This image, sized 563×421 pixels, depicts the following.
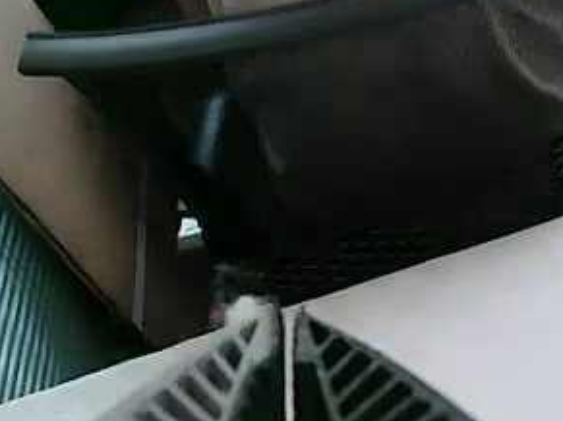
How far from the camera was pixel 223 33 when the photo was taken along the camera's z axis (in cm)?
60.8

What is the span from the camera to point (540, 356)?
0.498m

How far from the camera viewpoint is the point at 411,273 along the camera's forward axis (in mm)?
582

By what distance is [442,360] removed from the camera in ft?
1.710

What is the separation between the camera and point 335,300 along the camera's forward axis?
58.9 centimetres

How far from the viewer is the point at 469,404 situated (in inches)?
19.41
